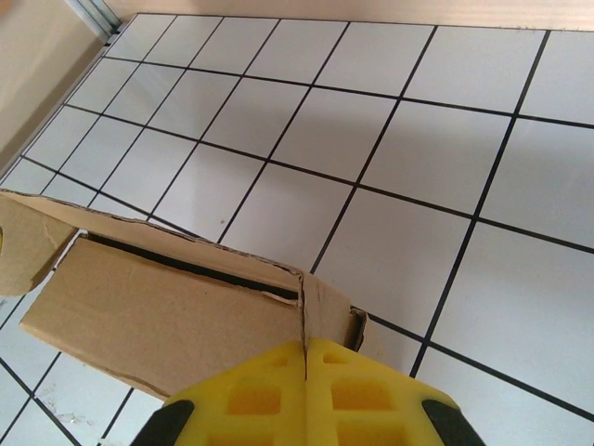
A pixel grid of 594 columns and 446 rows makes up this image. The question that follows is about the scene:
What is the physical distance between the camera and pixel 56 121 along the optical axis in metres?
0.549

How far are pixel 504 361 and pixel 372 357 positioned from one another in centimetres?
8.3

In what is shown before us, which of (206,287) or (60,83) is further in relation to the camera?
(60,83)

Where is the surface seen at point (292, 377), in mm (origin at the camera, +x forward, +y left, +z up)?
(72, 1, -30)

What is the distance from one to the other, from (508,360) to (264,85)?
355 mm

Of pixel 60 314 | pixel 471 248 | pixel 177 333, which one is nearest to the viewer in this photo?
pixel 177 333

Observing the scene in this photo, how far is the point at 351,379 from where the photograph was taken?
0.232 feet

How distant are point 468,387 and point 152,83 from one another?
0.509m

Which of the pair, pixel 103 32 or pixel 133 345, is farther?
pixel 103 32

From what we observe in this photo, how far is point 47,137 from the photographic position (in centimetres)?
53.5

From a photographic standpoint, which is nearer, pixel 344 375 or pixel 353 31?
pixel 344 375

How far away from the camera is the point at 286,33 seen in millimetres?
449

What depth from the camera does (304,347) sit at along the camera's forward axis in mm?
84

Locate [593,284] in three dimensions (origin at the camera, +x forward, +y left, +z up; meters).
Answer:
(0.232, -0.190, -0.037)

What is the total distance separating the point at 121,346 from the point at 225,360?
0.046 metres

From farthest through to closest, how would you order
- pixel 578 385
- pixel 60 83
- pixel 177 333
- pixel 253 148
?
pixel 60 83, pixel 253 148, pixel 578 385, pixel 177 333

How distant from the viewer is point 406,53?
37.0 cm

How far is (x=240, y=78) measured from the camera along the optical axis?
17.42 inches

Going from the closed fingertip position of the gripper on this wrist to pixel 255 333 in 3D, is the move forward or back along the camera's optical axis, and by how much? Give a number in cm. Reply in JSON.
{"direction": "forward", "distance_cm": 3.4}

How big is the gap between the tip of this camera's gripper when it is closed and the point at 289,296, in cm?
3.8

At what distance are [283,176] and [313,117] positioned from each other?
0.236ft

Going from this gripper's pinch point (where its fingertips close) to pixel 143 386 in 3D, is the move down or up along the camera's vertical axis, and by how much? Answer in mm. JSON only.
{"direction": "down", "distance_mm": 24}

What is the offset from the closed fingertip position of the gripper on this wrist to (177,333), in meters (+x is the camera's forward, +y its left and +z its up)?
(0.044, 0.047, -0.005)

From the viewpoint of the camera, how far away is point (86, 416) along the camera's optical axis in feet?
1.028

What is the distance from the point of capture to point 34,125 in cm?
62.9

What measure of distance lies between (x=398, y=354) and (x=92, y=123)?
1.643 ft

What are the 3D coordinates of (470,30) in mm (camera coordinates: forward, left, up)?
(354, -169, 192)
